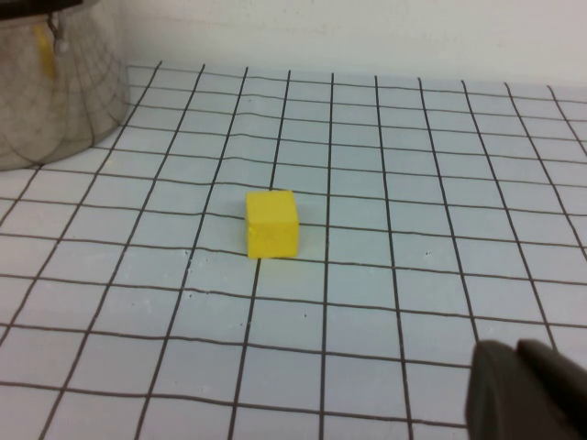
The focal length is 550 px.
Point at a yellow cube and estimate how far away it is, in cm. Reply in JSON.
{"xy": [271, 223], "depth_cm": 39.5}
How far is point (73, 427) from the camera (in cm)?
31.0
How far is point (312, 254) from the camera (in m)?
0.423
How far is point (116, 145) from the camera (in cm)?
51.9
